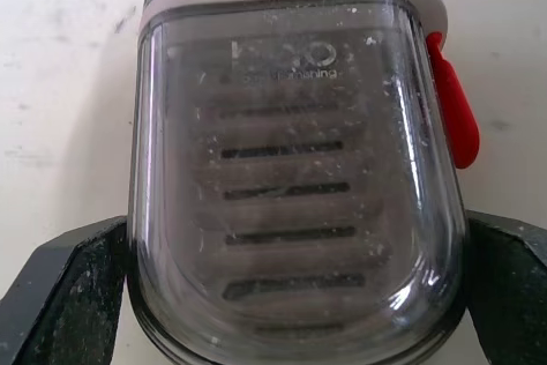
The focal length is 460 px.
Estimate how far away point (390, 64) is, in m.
0.092
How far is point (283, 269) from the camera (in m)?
0.081
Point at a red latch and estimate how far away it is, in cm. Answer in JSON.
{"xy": [452, 116], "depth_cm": 10.3}
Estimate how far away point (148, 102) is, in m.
0.097
